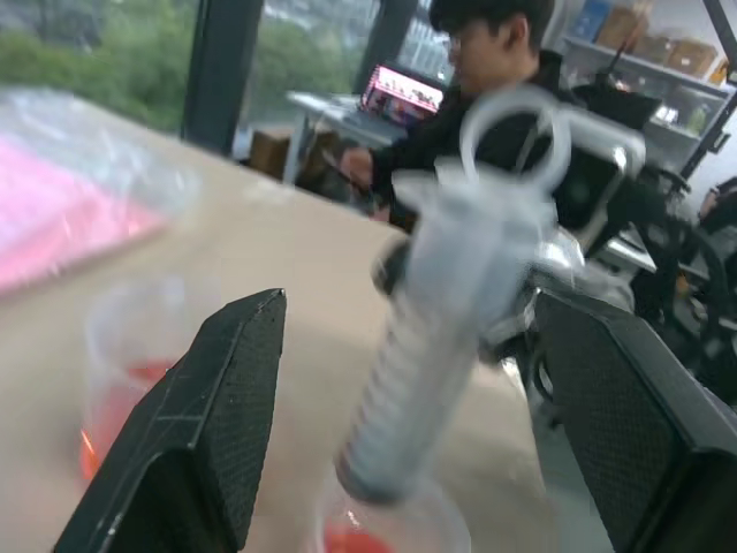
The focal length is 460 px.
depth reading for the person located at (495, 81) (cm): 92.1
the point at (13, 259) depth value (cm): 34.2
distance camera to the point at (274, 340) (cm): 9.0
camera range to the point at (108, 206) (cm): 44.4
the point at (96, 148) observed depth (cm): 49.1
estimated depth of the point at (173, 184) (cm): 49.1
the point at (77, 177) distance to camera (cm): 46.2
